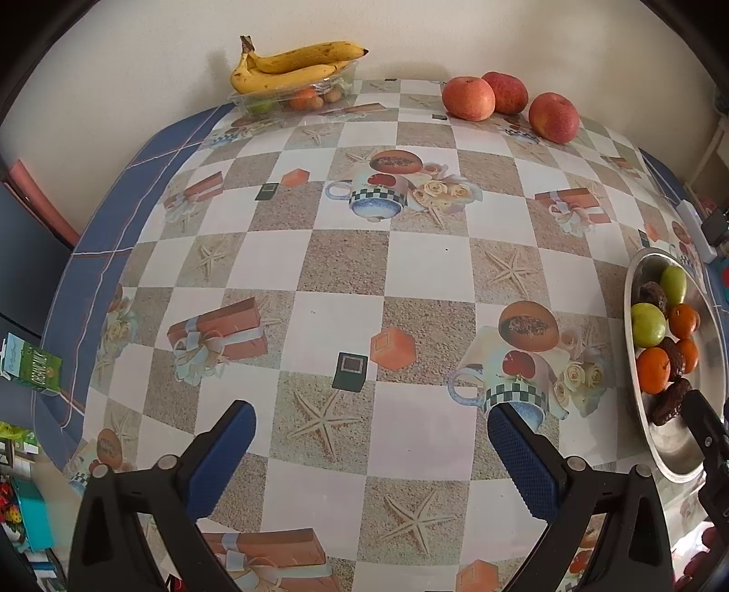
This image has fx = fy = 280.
Query: how about point (436, 135), is it farther than 20 cm from the camera
Options: No | Yes
Result: Yes
Query: the depth at point (471, 506)?
Options: 5.5 cm | 8.9 cm | 14.2 cm
Result: 14.2 cm
Query: What's the distance from my viewpoint to point (570, 422)?
Options: 29.7 cm | 15.5 cm
Result: 15.5 cm
Query: I want the depth gap: how far behind point (247, 521) is point (360, 143)?
Options: 12.6 cm | 3.1 cm | 6.2 cm
Result: 12.6 cm
Query: Report the depth value at point (559, 454).
Options: 3.3 cm | 27.0 cm | 6.6 cm | 13.4 cm
Result: 6.6 cm
Query: Point (570, 422) from point (247, 521), distance?
Options: 49.1 cm | 5.8 cm | 11.8 cm | 24.0 cm
Result: 24.0 cm
Query: Looking at this photo, what's the depth of point (539, 248)?
Options: 10.2 cm | 7.1 cm | 14.6 cm | 20.9 cm
Result: 20.9 cm
Query: Point (539, 248) to point (559, 454), how far?
Options: 37.9 cm | 20.0 cm | 71.7 cm
Result: 20.0 cm
